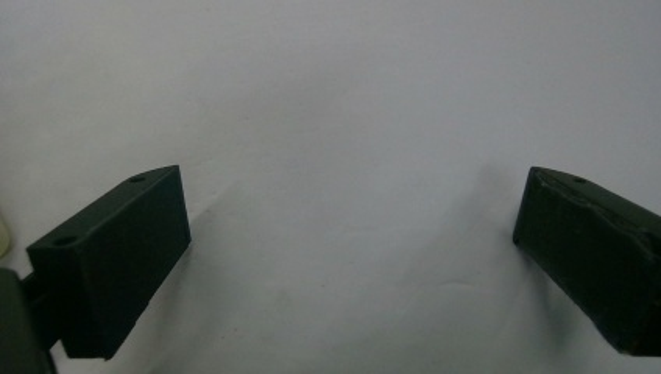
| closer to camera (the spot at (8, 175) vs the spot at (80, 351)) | The spot at (80, 351) |
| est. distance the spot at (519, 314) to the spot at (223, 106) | 11.3 cm |
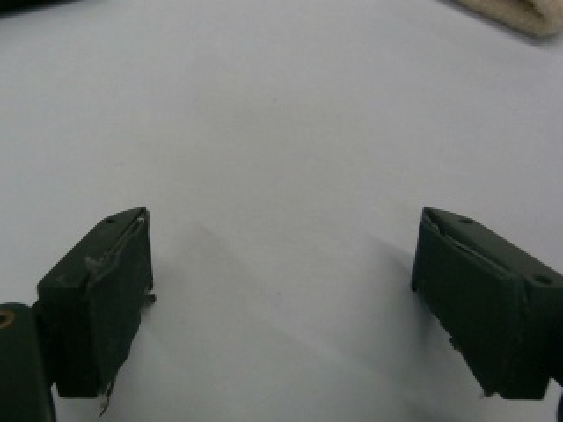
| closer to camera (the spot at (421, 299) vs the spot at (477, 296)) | The spot at (477, 296) |
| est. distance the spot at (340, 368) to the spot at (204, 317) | 3.7 cm |
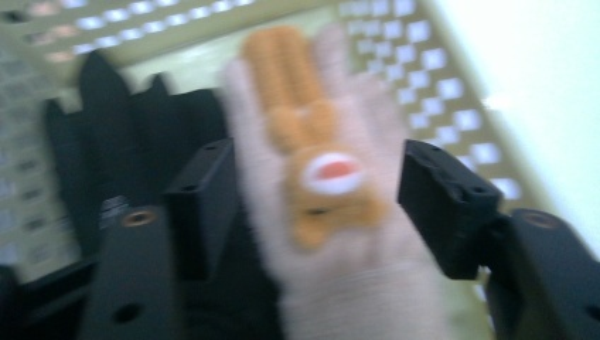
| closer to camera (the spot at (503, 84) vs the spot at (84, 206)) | The spot at (84, 206) |
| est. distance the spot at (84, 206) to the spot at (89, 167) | 2.0 cm |
